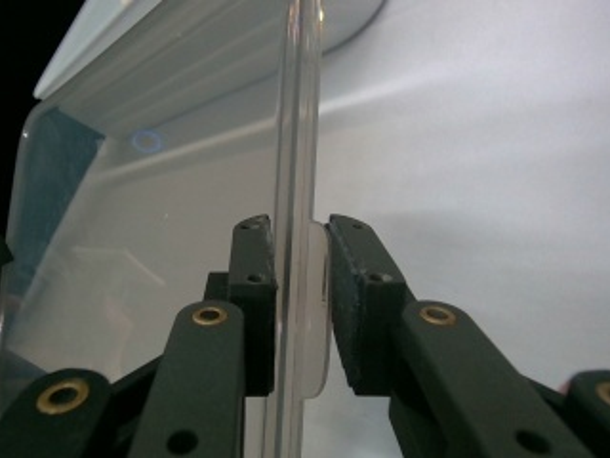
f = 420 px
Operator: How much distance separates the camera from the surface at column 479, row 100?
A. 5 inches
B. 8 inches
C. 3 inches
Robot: A.
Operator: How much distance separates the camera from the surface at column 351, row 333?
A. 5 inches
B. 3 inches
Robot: B.
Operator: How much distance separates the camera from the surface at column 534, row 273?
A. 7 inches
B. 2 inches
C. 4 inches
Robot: C.
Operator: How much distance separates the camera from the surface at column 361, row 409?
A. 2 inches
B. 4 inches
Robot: B.
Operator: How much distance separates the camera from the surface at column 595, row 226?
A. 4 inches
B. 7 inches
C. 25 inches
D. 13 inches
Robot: A.
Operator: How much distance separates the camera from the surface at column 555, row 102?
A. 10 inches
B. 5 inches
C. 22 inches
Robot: B.
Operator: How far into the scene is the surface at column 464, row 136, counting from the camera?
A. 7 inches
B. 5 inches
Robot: B.
